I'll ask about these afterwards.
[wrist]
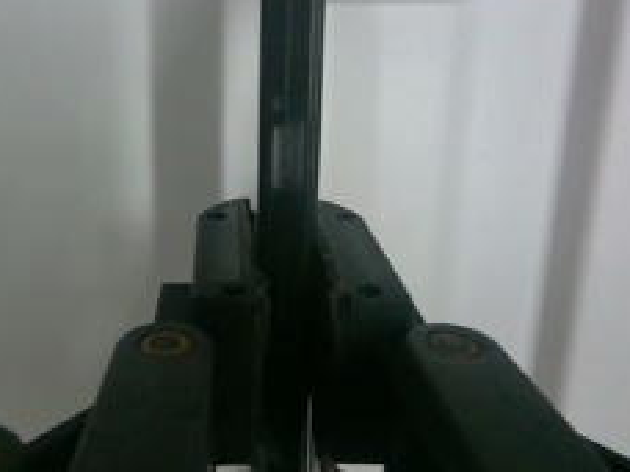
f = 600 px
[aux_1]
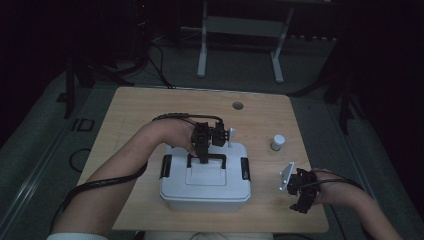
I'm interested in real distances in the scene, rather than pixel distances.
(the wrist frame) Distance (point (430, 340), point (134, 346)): 3.7 cm.
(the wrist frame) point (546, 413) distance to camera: 6.7 cm.
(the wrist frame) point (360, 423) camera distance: 8.2 cm.
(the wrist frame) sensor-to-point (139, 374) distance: 6.7 cm.
